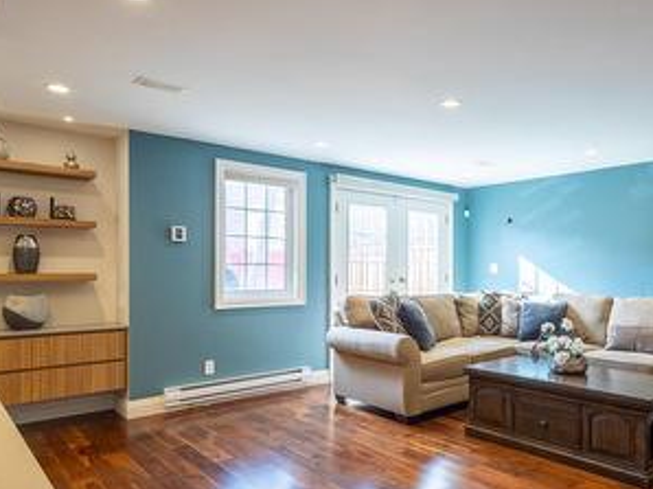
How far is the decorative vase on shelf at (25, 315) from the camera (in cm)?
379.7
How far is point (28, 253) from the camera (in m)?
3.864
